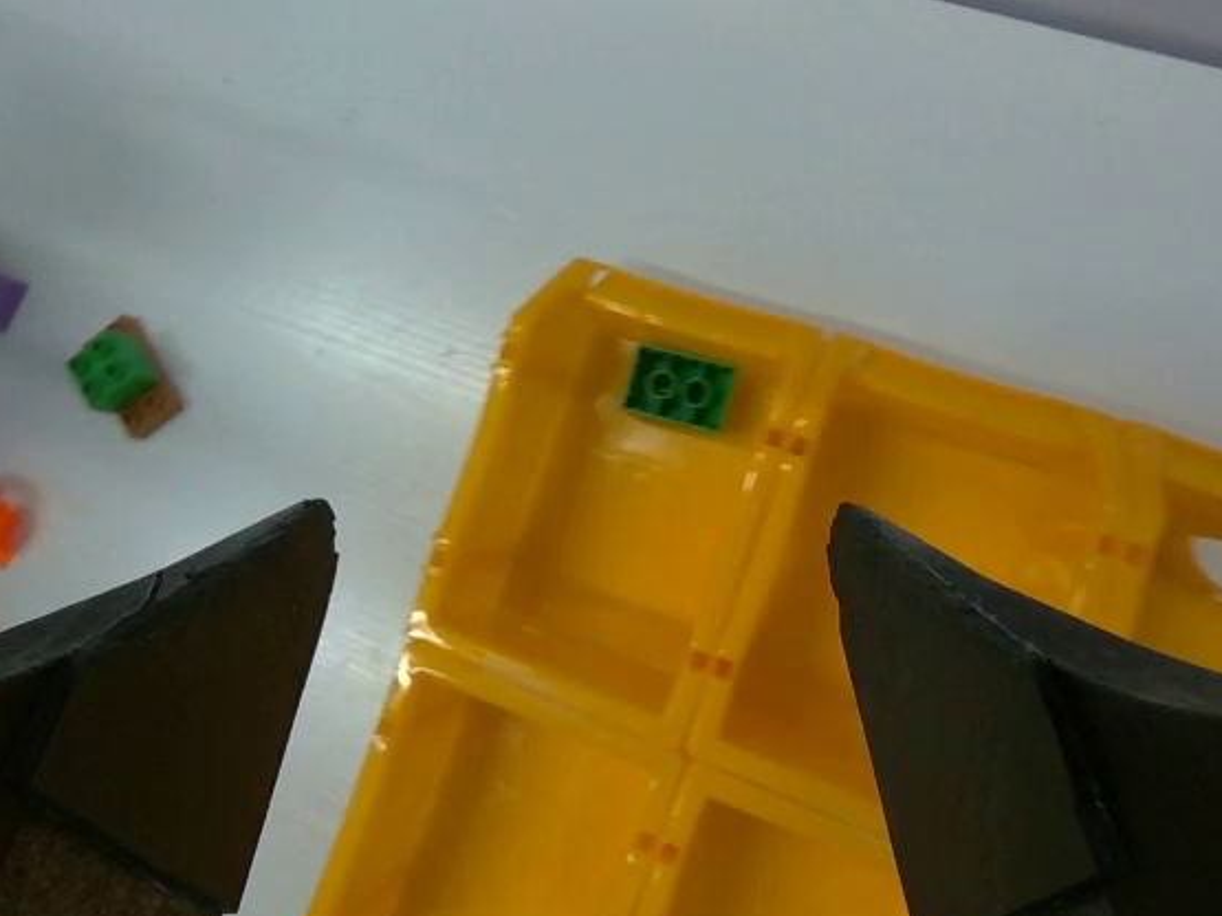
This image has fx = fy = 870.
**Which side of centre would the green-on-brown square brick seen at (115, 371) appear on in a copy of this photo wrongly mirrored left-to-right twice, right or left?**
Left

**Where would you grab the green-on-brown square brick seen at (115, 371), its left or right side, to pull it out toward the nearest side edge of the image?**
Left

